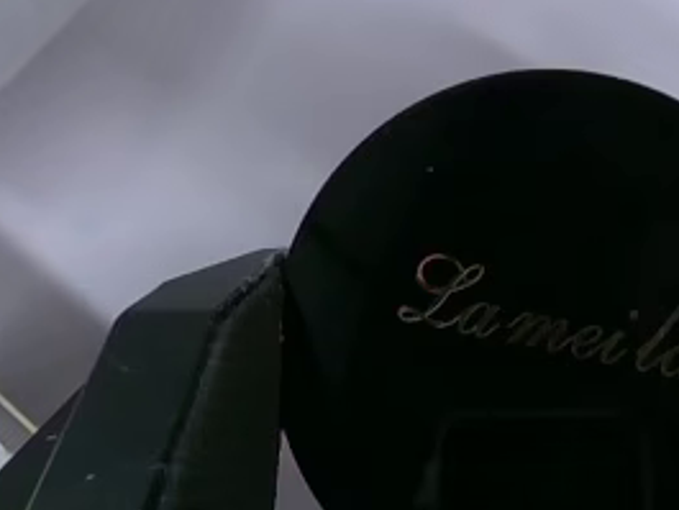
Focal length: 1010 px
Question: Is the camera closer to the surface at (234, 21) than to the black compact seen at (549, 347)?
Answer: no

